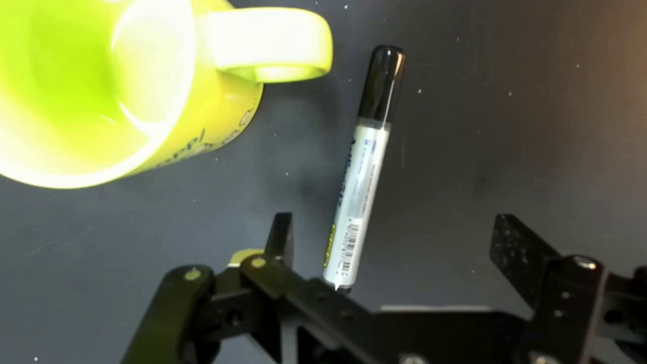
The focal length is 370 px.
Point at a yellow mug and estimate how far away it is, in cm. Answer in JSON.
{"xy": [133, 75], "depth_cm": 18.8}
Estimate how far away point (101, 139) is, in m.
0.161
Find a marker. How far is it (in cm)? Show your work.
Location: (382, 82)
Opposite edges: (346, 164), (379, 172)
Size in pixels = sqrt((379 - 346)^2 + (172 - 164)^2) = 34 px
True size ≈ 1.7 cm
Depth = focal length * true size / size in pixels = 370 * 1.7 / 34 = 18.5 cm
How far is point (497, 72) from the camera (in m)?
0.190
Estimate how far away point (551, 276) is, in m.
0.102
